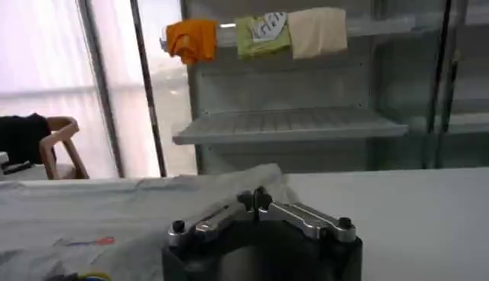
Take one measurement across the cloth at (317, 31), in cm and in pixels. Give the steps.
Physical size ≈ 18.8 cm
Opposite edges: (290, 36), (345, 28)
Size in the image = sqrt((345 - 290)^2 + (36 - 28)^2) = 56 px
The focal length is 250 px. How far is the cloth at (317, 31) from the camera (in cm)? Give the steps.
Depth = focal length * physical size / size in the image = 250 * 18.8 / 56 = 83.9 cm
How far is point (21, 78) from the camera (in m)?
1.720
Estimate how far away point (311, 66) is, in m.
1.240
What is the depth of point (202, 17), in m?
1.265
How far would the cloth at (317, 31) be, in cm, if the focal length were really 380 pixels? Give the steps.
Depth = focal length * physical size / size in the image = 380 * 18.8 / 56 = 127.6 cm
